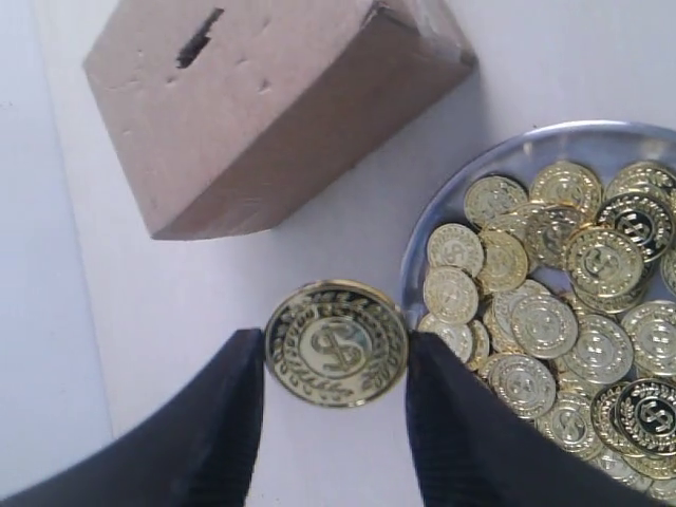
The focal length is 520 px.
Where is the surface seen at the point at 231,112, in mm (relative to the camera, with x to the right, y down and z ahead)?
(-53, -59, 262)

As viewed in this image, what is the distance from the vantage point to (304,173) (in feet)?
1.044

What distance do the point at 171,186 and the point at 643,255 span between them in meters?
0.246

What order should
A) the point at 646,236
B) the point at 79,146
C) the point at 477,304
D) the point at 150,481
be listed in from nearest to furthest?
the point at 150,481 < the point at 646,236 < the point at 477,304 < the point at 79,146

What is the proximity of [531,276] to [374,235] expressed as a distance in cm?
10.3

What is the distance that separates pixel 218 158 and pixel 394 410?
0.199 metres

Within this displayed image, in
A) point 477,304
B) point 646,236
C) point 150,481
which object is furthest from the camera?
point 477,304

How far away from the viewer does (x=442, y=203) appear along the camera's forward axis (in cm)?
29.7

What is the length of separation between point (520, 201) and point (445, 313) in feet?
0.250

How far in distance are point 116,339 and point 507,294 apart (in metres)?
0.429

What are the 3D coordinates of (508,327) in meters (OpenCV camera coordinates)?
(0.094, 0.054, 0.286)

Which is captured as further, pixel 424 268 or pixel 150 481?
pixel 424 268

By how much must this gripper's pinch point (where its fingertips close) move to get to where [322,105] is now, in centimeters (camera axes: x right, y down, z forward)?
(-0.8, -9.2, 12.9)

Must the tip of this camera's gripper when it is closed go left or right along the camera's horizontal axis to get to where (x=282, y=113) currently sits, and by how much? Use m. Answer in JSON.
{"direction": "left", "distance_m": 0.027}

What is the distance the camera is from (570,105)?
26.5cm

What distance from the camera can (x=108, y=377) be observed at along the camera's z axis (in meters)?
0.570

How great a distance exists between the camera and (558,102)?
0.880 feet

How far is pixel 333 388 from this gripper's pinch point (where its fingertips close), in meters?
0.006

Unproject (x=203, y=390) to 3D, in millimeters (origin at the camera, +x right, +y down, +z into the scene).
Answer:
(-22, 27, 88)

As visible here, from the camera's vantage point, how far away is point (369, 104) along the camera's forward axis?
0.269 metres

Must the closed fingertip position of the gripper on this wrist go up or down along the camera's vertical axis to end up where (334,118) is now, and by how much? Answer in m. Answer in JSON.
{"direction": "up", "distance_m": 0.089}

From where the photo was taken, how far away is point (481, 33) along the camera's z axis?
11.39 inches

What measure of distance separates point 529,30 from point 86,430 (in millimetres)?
559

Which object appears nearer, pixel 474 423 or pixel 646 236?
pixel 474 423

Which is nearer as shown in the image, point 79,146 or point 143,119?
point 143,119

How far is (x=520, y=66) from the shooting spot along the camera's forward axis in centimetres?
27.8

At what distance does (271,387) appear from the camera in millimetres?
415
